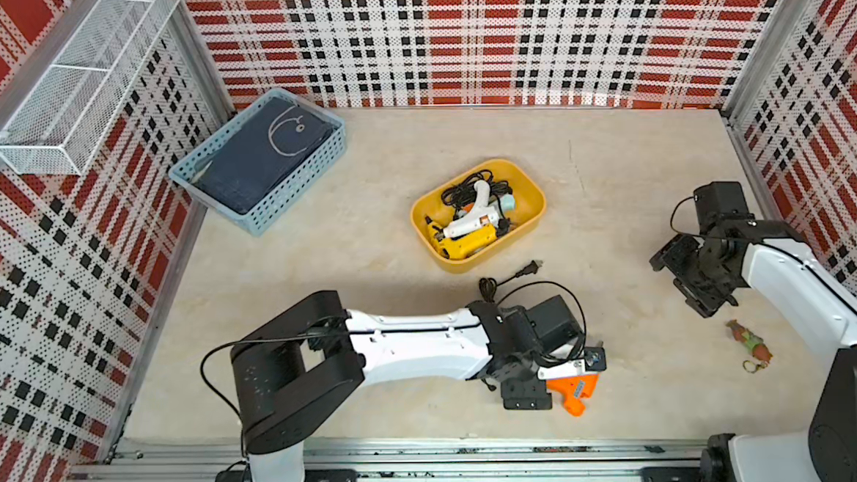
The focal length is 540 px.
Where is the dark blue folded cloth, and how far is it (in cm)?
(281, 132), 109.3 cm
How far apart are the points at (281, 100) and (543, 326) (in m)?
0.790
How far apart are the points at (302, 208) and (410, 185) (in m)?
0.220
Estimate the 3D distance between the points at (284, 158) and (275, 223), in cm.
12.7
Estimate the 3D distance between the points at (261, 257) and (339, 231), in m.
0.150
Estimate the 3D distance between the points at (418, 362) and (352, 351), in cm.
7.9
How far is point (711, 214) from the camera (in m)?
0.709
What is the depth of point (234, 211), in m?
0.975
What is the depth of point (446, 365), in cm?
56.0
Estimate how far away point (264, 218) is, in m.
1.011
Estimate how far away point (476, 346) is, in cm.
57.0
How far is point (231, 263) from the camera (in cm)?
99.3
